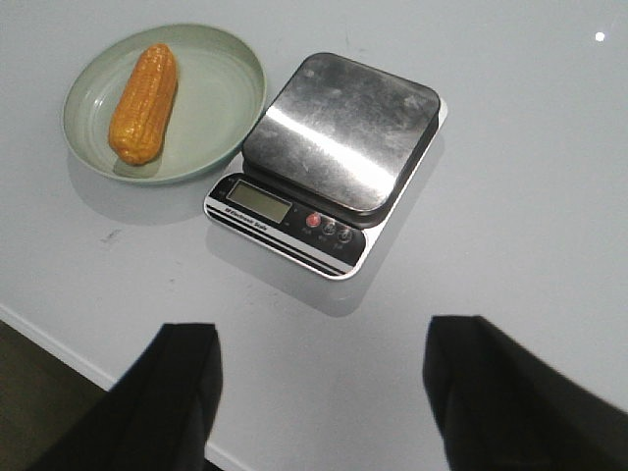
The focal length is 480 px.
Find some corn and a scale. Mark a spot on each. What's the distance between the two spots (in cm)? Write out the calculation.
Corn: at (140, 117), depth ≈ 43.4 cm
Scale: at (317, 179), depth ≈ 39.2 cm
Difference across the image ≈ 16.8 cm
Depth difference = 43.4 - 39.2 = 4.2 cm
Straight-line distance = √(difference across the image² + depth difference²) = √(16.8² + 4.2²) = 17.3 cm
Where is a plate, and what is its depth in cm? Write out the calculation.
Position in the image: (221, 90)
Edges: (66, 137), (263, 71)
Size in the image = √((263 - 66)² + (137 - 71)²) = 208 px
Physical size ≈ 19.4 cm
Depth = focal length · physical size / size in the image = 480 · 19.4 / 208 = 44.8 cm
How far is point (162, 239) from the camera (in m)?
0.420
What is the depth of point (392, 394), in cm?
34.4
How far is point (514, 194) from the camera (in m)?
0.413
